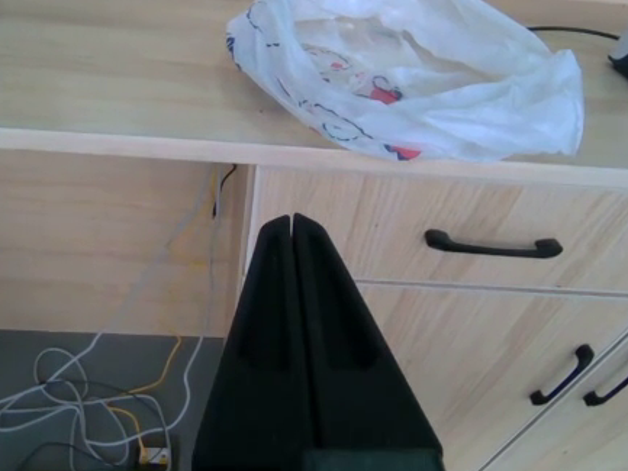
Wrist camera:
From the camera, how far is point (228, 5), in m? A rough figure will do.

0.58

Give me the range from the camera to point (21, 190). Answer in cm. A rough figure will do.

89

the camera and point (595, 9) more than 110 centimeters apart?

No

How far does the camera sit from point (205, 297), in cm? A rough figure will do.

115

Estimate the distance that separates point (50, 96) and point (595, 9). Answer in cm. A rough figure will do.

78

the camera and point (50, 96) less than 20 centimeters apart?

No

